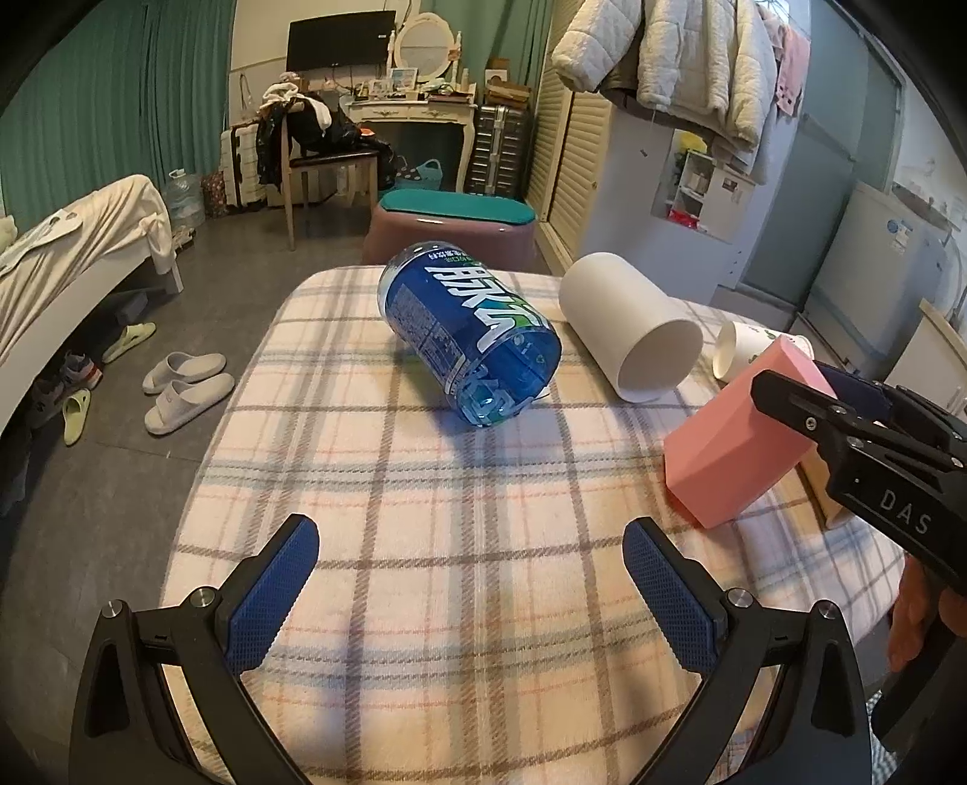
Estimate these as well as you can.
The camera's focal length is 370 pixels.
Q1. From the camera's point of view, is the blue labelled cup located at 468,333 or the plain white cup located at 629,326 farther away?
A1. The plain white cup.

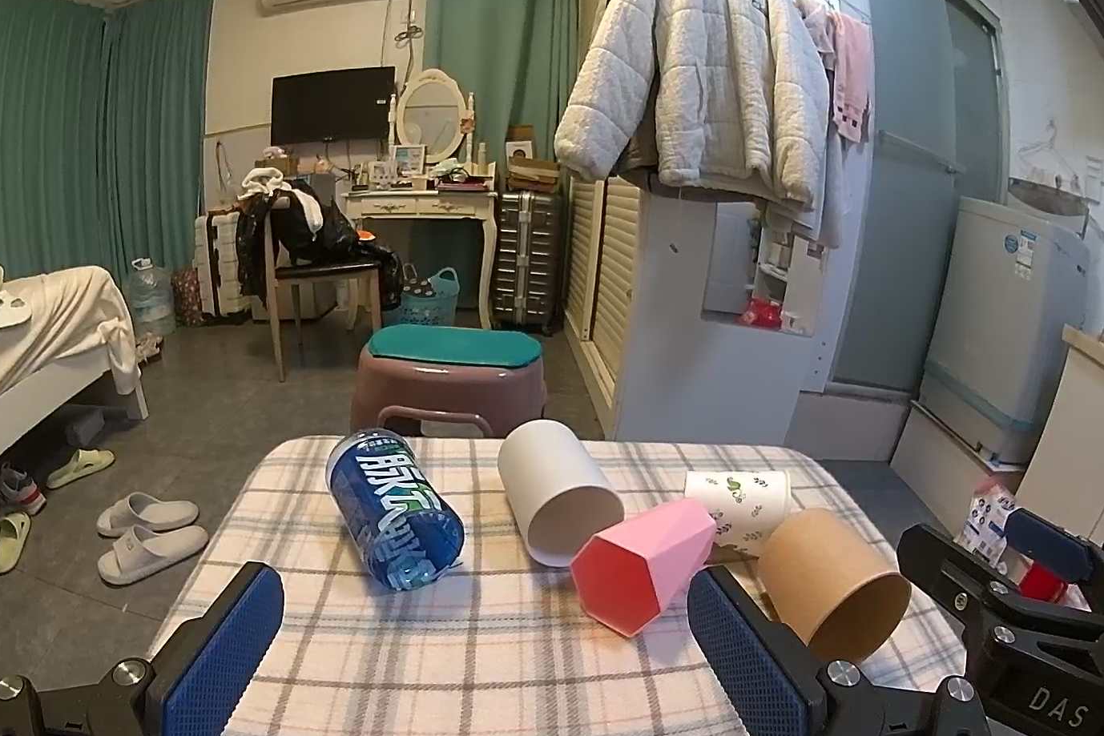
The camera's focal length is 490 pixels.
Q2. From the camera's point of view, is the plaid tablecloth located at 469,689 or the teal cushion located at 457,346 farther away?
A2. The teal cushion.

